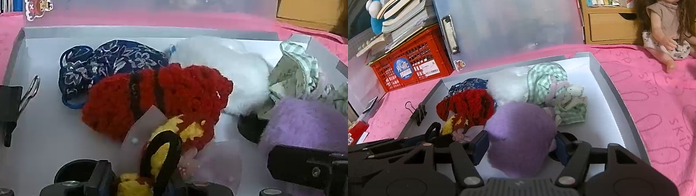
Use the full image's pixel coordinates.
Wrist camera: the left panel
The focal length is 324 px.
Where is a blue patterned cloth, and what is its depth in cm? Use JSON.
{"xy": [109, 61], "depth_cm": 22.8}
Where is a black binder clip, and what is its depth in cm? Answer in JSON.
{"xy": [5, 101], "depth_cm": 17.4}
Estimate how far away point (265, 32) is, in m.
0.303
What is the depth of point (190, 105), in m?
0.181
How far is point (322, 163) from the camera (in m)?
0.129
